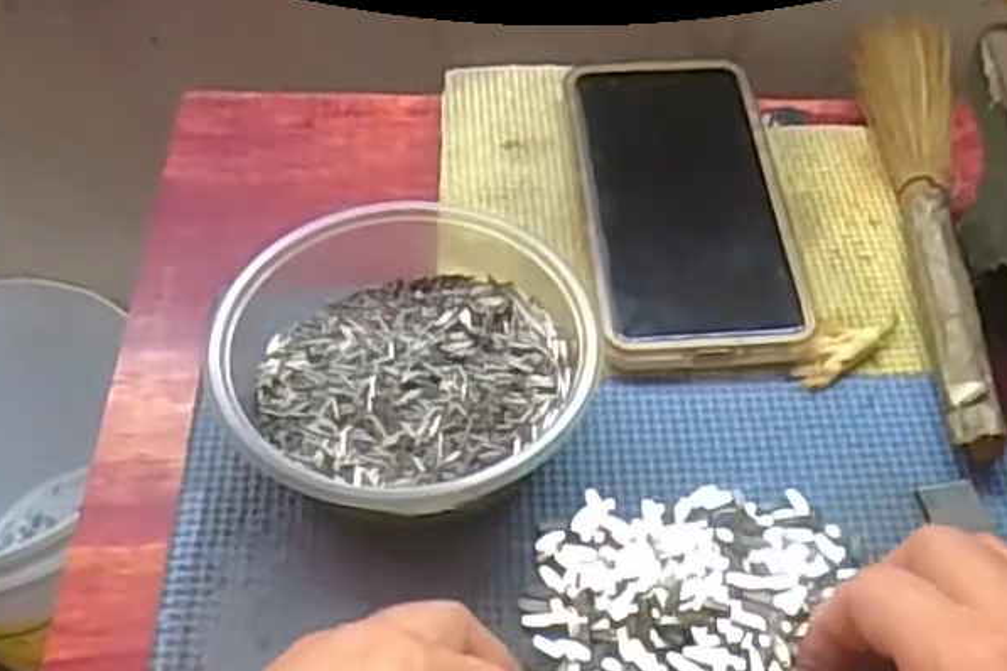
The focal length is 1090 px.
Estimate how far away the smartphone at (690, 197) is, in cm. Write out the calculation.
Edge pixels: (667, 61), (716, 368)
Actual size across the view ≈ 11.9 cm
Size in pixels = √((716 − 667)² + (368 − 61)²) = 311 px
Depth = focal length × actual size / size in pixels = 1090 × 11.9 / 311 = 41.7 cm
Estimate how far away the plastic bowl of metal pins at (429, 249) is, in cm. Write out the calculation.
Edge pixels: (206, 358), (602, 358)
Actual size across the view ≈ 12.5 cm
Size in pixels = 602 − 206 = 396 px
Depth = focal length × actual size / size in pixels = 1090 × 12.5 / 396 = 34.4 cm
